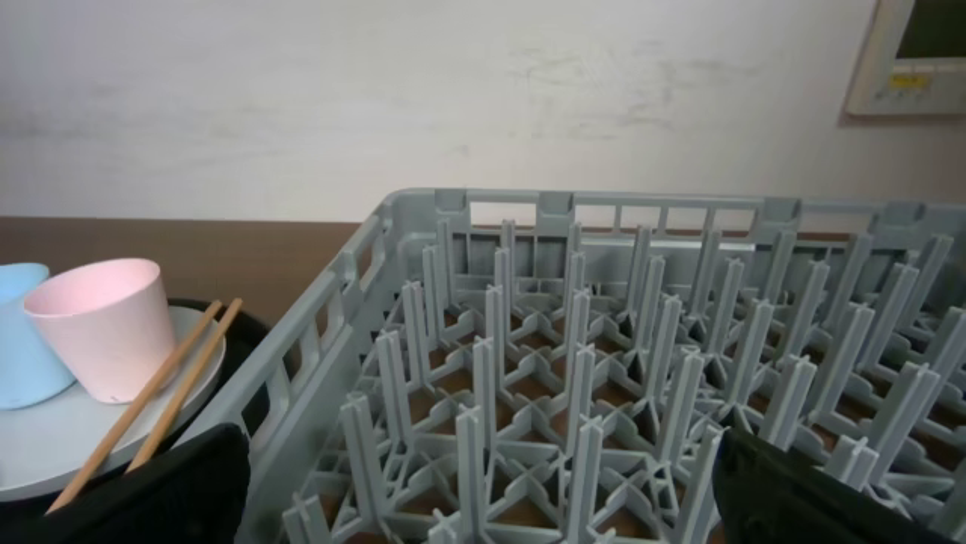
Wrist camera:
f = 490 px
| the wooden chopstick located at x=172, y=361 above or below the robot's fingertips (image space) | above |
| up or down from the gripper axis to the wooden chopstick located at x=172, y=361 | down |
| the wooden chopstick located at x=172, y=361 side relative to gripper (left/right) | left |
